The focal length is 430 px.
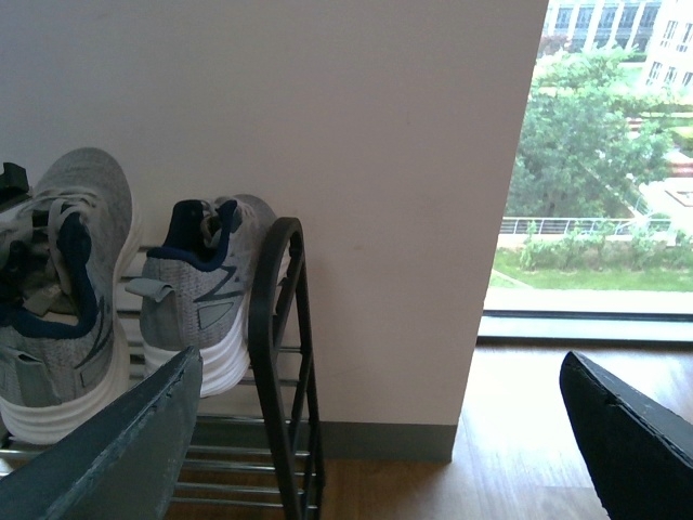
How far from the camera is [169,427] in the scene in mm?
83

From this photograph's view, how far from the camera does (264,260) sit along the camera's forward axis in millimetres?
308

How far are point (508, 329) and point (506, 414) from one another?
0.779 feet

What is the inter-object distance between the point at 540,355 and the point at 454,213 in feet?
2.098

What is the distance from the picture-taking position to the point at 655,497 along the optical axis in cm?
7.2

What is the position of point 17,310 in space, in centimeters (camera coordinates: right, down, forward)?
(-20.6, 2.8, 26.8)

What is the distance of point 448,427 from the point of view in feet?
2.368

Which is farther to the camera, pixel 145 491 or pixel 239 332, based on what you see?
pixel 239 332

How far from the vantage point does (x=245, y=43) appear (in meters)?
0.397

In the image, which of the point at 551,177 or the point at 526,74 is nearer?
the point at 526,74

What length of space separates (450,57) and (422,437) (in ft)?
1.951

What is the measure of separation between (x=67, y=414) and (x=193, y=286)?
5.04 inches

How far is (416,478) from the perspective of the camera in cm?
75.2

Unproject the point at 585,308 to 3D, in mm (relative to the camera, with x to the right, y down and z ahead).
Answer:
(586, 105, 1052)

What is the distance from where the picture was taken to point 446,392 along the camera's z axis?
66.8cm

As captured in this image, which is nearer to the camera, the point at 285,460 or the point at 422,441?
the point at 285,460

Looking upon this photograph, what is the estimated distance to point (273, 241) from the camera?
0.327 meters
